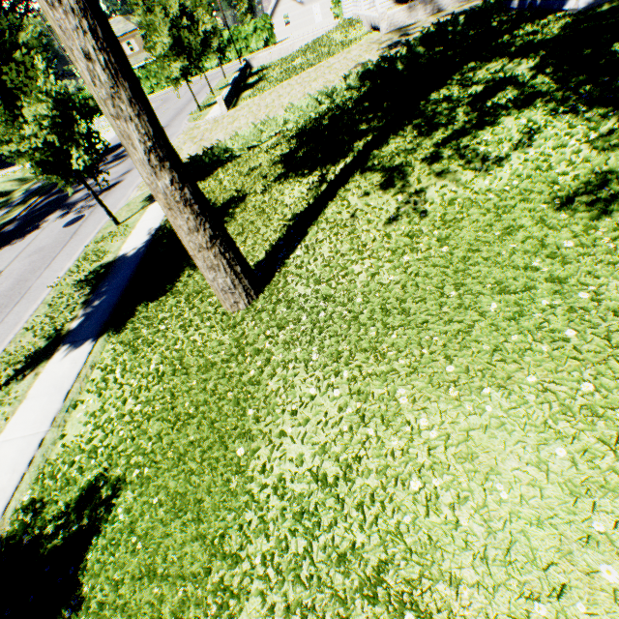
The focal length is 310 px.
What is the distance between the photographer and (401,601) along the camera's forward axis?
2367 millimetres

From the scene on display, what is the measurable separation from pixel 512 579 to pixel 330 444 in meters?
1.75

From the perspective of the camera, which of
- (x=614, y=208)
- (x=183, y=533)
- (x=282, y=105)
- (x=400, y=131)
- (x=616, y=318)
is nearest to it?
(x=616, y=318)

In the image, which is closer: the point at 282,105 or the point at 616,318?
the point at 616,318

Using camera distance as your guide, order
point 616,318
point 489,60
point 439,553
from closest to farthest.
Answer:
point 439,553
point 616,318
point 489,60

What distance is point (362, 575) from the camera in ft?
8.43

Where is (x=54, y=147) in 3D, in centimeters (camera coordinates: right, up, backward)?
(-776, 493, -942)

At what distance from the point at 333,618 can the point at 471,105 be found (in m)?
9.04

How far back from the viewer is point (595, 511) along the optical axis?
2.29 m

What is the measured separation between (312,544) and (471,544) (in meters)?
1.36

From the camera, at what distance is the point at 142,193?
1363 cm

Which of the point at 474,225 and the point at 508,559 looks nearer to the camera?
the point at 508,559

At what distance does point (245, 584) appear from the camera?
285 centimetres

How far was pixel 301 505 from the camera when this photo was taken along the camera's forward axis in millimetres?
3084

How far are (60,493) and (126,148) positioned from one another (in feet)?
16.3

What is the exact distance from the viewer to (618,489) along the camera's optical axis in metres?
2.30

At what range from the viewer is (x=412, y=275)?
14.8 ft

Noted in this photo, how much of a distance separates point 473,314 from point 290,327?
8.20 ft

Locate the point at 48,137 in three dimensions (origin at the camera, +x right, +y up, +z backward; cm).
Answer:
(-738, 486, -877)

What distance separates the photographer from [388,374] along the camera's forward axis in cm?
360

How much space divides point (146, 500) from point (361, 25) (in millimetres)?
30349

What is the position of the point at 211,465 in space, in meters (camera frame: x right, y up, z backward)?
(-1.21, -1.92, -3.81)

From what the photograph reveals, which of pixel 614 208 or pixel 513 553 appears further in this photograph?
pixel 614 208
